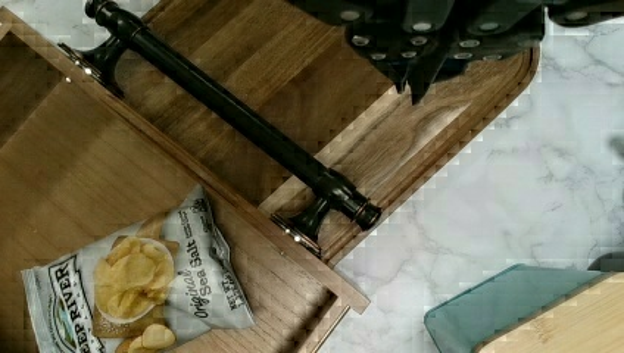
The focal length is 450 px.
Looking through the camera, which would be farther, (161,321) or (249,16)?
(249,16)

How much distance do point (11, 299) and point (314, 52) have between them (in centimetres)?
36.6

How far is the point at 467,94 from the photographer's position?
44.0 centimetres

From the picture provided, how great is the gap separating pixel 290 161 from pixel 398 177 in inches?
4.68

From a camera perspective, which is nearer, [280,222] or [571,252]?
[280,222]

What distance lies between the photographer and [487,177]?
1.437ft

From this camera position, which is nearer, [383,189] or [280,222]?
[280,222]

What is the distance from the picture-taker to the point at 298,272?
404 mm

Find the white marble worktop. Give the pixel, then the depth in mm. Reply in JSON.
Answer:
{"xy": [530, 183], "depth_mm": 435}

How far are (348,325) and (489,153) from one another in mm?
213

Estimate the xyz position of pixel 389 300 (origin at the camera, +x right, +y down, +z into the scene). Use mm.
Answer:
(66, 121, 427)

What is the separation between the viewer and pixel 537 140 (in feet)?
1.443

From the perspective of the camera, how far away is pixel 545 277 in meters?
0.343

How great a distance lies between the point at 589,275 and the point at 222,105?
0.295 m

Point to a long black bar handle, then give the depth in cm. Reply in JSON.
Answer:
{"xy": [236, 122], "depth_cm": 37.6}

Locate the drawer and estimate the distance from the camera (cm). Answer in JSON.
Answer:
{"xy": [66, 161], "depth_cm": 43.2}

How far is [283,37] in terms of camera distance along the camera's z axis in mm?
461

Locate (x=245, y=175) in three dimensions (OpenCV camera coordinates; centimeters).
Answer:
(-7.1, 0.4, 43.7)

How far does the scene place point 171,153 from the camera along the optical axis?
34.3 centimetres

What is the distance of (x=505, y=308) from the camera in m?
0.325
